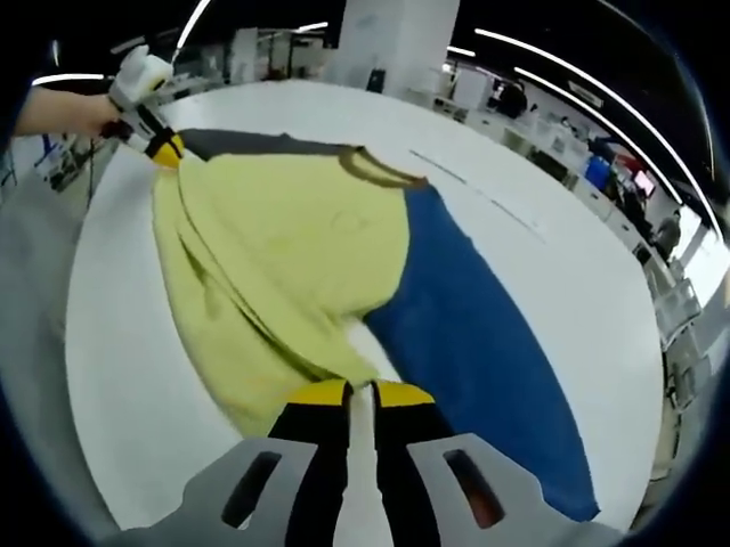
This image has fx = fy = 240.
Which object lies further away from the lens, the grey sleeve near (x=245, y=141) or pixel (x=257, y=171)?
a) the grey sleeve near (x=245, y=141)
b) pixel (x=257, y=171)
a) the grey sleeve near (x=245, y=141)
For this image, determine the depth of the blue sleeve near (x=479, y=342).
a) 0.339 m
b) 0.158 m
b) 0.158 m
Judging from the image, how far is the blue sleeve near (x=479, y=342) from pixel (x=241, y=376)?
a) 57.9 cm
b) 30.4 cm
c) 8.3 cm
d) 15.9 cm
d) 15.9 cm
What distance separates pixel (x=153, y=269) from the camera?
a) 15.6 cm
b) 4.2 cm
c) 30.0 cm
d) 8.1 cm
a) 15.6 cm
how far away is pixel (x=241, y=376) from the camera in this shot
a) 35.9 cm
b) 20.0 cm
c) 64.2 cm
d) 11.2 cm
d) 11.2 cm
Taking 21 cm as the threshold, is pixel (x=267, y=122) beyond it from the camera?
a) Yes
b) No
a) Yes
